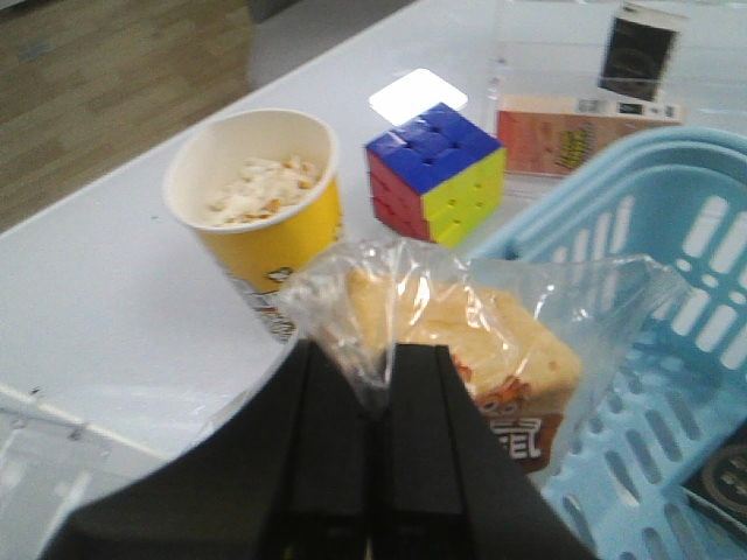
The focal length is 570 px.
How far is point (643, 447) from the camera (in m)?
0.403
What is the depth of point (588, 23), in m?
0.724
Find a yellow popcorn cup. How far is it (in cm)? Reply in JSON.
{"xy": [260, 251], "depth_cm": 37.9}
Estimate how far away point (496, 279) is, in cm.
17.9
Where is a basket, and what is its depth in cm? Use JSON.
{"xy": [662, 195], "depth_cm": 35.6}
